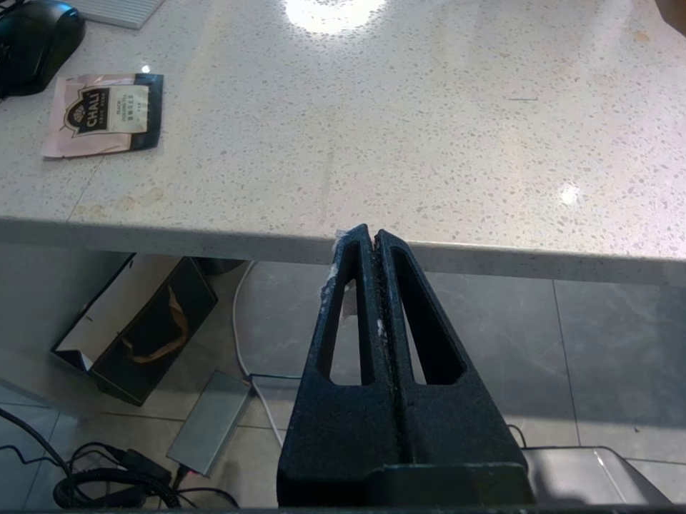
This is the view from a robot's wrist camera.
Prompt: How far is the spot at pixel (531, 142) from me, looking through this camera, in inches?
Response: Roughly 15.3 inches.

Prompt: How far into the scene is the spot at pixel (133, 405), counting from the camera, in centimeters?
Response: Close to 113.8 centimeters.

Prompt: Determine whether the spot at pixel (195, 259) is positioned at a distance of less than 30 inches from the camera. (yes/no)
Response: No

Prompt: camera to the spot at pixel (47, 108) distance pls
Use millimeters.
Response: The spot at pixel (47, 108) sits about 401 millimeters away.

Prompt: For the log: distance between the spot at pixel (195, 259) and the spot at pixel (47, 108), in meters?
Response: Best guess: 0.719 meters.

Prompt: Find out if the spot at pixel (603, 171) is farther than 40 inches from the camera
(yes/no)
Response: No

